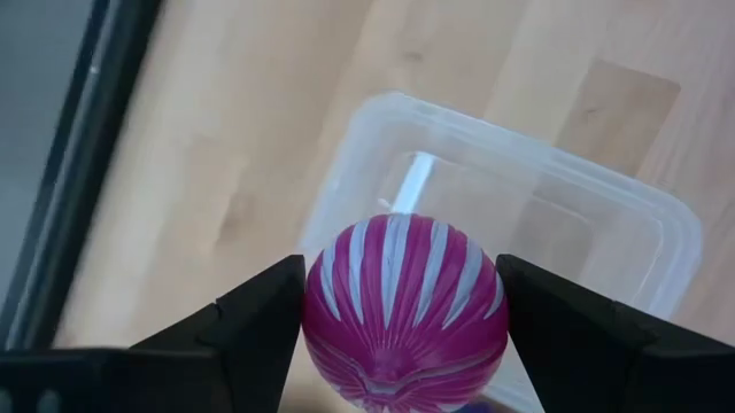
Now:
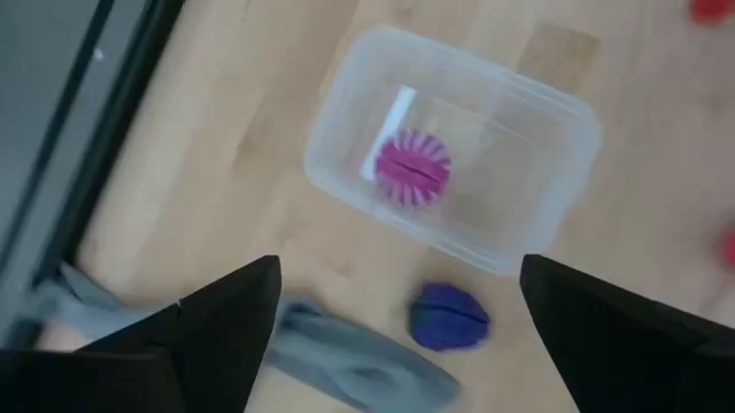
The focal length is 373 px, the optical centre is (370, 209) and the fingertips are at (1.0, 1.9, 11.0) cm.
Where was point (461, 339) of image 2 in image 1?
out of view
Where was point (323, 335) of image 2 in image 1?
out of view
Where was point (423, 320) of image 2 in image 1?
out of view
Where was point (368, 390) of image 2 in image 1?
out of view
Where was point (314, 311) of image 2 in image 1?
out of view
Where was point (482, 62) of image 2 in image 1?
[516, 137]
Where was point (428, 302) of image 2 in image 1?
out of view
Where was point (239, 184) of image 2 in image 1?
[225, 263]
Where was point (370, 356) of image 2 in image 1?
out of view
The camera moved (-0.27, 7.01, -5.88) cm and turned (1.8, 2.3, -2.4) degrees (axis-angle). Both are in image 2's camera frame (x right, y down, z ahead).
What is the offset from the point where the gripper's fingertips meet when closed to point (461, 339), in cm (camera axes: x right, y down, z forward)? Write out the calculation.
Match in image 1: out of view, so can't triangulate
Depth by eye ~ 25.2 cm
Right of the camera = (x - centre x) * depth / focal length = (461 - 370) * 25.2 / 373 = 6.1 cm
Down from the camera = (y - centre y) * depth / focal length = (339 - 209) * 25.2 / 373 = 8.8 cm
Offset = (right, down, depth) - fingertips = (6.1, 8.8, 25.2) - (1.0, 1.9, 11.0) = (5.1, 6.9, 14.2) cm
Would the fingertips close on that exact spot? no
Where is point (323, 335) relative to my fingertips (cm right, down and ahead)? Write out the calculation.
Match in image 1: out of view, so can't triangulate
Depth by eye ~ 29.1 cm
Right of the camera = (x - centre x) * depth / focal length = (323 - 370) * 29.1 / 373 = -3.7 cm
Down from the camera = (y - centre y) * depth / focal length = (335 - 209) * 29.1 / 373 = 9.8 cm
Offset = (right, down, depth) - fingertips = (-3.7, 9.8, 29.1) - (1.0, 1.9, 11.0) = (-4.7, 7.9, 18.1) cm
Would the fingertips close on that exact spot? no
